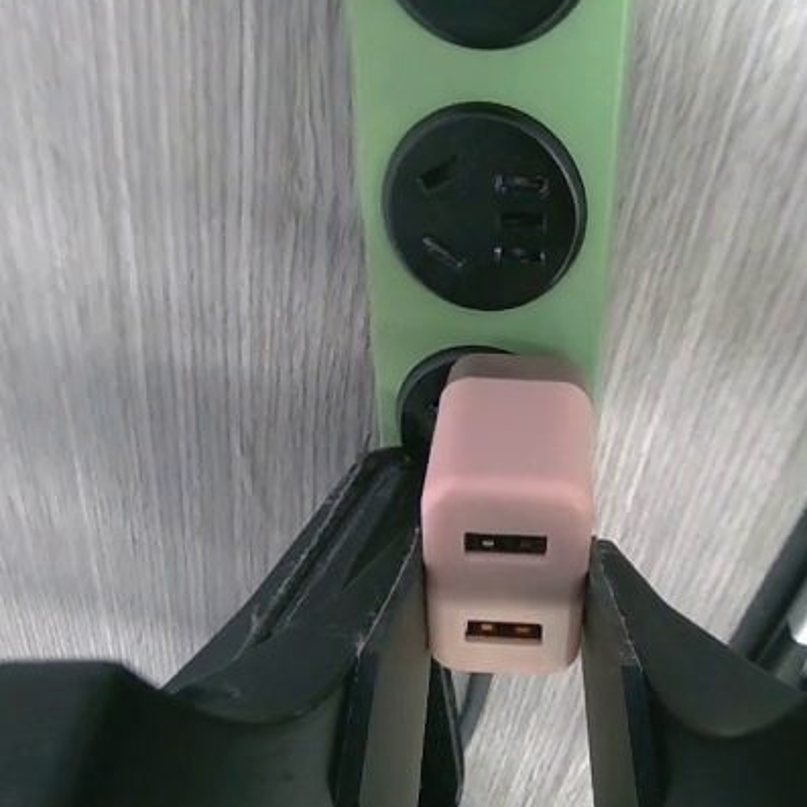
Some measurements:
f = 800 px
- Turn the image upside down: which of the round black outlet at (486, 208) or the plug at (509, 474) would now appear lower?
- The round black outlet.
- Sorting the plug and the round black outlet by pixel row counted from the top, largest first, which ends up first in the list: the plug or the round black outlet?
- The plug.
